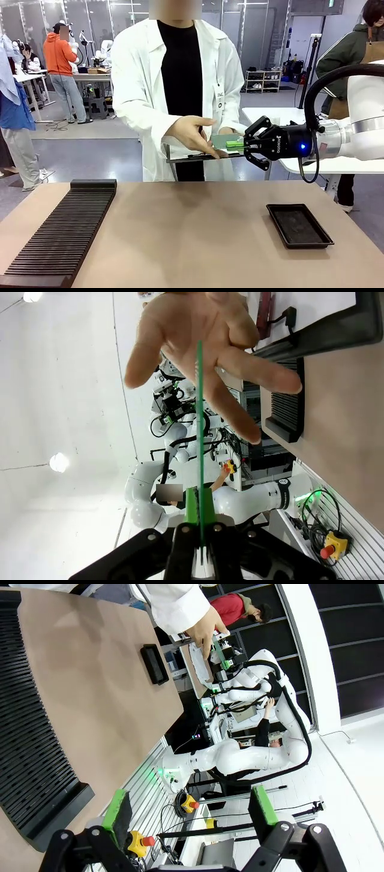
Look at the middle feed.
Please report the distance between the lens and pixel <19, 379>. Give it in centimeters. 414.0 cm
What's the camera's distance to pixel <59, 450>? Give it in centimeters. 485.6 cm
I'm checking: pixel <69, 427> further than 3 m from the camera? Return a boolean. True
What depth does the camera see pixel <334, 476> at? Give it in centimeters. 43.1 cm
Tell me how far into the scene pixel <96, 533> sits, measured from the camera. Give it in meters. 3.319 m
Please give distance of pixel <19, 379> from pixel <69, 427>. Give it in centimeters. 200.6 cm
